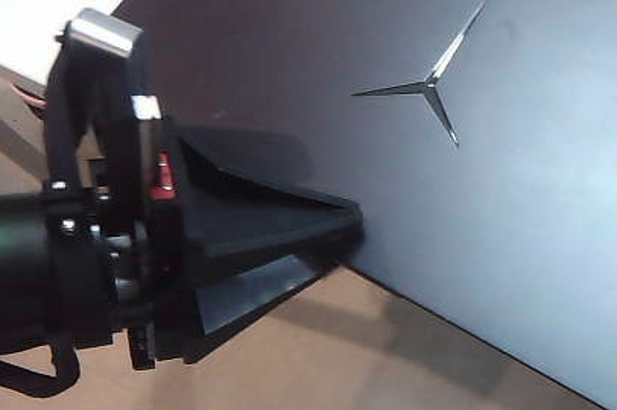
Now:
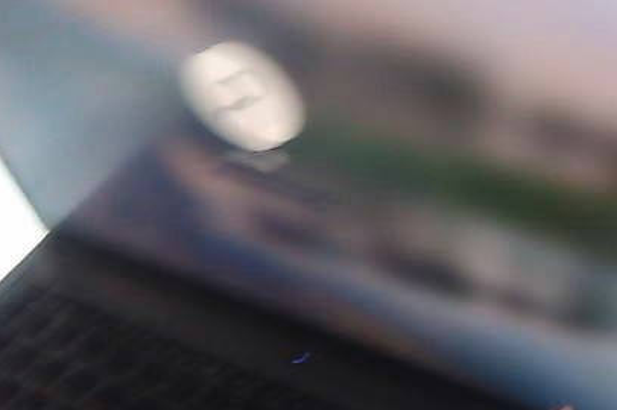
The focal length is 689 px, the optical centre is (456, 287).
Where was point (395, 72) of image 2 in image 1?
out of view
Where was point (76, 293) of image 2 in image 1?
out of view
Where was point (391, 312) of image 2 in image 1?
out of view
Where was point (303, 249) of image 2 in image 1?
out of view
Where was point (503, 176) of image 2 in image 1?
out of view
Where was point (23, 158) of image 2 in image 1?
out of view
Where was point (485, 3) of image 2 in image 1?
out of view
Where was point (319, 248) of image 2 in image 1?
out of view
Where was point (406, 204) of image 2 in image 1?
out of view
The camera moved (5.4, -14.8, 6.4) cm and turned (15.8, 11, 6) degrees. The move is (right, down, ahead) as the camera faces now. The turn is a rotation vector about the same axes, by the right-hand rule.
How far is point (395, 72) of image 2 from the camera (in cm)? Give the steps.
Same point in image 1: out of view, so can't triangulate
Estimated depth ≈ 20.1 cm
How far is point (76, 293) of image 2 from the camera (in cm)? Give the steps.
Same point in image 1: out of view, so can't triangulate
Estimated depth ≈ 38.2 cm
